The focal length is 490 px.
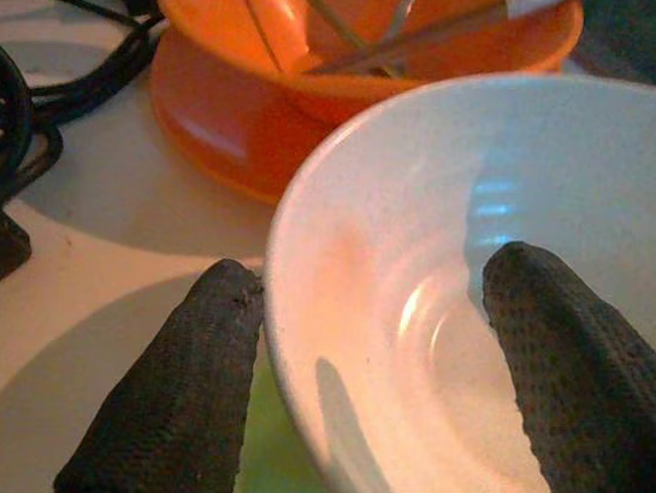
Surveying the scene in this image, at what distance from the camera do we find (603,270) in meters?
0.168

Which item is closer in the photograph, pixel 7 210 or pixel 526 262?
pixel 526 262

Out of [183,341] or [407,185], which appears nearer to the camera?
[183,341]

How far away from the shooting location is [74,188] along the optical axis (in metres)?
0.222

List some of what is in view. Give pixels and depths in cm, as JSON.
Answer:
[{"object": "white bowl", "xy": [450, 274], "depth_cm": 17.2}]

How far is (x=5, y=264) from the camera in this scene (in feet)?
0.625

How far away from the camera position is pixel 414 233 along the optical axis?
162 millimetres

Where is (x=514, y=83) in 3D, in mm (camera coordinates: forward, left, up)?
(149, -57, 50)

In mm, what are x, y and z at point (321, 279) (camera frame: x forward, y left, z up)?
(131, 2, -9)

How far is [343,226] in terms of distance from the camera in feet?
0.459

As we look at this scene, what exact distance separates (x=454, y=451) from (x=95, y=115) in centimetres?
23.1

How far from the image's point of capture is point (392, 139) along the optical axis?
0.146m

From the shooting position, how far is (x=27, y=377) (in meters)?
0.170

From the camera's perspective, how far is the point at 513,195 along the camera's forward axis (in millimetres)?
166

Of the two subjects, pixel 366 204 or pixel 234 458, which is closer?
pixel 234 458

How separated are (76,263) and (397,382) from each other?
139mm

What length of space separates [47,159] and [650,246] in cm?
24.9

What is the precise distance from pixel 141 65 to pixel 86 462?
0.260m
